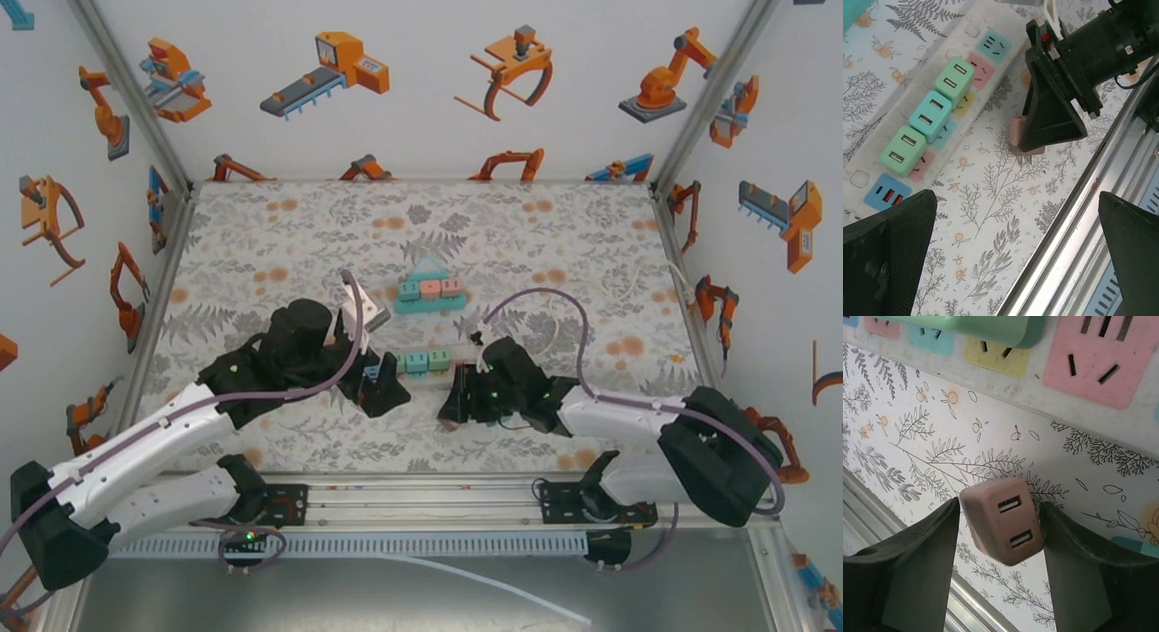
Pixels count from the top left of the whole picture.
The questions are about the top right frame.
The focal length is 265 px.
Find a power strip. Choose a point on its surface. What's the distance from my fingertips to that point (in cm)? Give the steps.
Where the fingertips would meet: pixel (1016, 195), depth ≈ 14.9 cm
Power strip: pixel (857, 179), depth ≈ 25.7 cm
Ahead = object depth − fingertip depth = 25.7 − 14.9 = 10.8 cm
Right of the fingertips ≈ -15.4 cm
Down from the fingertips ≈ -0.2 cm
Straight-line distance = √(ahead² + right² + down²) = √(10.8² + (-15.4)² + (-0.2)²) = 18.8 cm
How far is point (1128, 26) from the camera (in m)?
0.212
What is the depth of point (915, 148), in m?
0.233
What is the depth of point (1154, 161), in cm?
40.8
